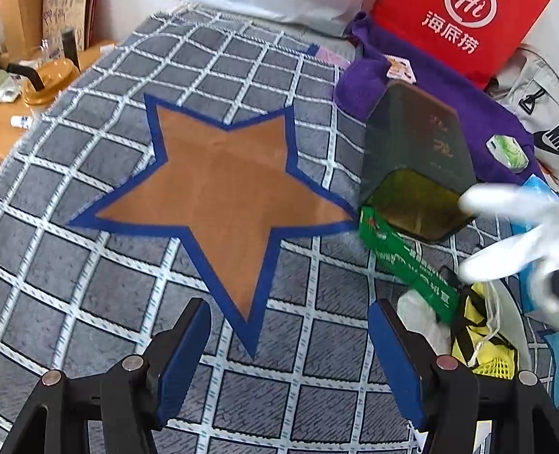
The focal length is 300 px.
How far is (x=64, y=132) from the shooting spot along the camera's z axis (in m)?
0.171

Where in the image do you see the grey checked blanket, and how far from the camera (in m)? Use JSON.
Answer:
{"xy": [76, 201], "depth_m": 0.156}

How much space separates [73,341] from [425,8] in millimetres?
526

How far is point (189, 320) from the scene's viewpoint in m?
0.093

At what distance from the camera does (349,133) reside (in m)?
0.255

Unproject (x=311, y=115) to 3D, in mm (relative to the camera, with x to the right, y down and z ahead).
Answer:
(28, -100, 252)

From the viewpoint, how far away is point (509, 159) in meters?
0.308

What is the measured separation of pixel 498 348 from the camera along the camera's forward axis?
0.441 feet

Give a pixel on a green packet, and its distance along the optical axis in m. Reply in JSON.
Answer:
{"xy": [410, 263], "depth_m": 0.185}

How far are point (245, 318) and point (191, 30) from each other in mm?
304

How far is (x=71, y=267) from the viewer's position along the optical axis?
13.9cm

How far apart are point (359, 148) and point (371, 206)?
0.235ft

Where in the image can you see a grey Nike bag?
(551,118)

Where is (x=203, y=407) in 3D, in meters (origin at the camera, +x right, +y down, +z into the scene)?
(-0.040, 0.094, 0.131)

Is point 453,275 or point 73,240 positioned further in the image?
point 453,275

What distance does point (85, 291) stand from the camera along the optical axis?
0.137m

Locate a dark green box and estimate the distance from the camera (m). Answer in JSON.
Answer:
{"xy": [415, 157], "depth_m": 0.174}

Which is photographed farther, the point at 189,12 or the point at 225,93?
the point at 189,12

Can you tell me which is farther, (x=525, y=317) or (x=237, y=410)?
(x=525, y=317)

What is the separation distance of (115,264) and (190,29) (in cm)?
27.3

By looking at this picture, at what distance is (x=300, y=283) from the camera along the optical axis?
17.7 centimetres
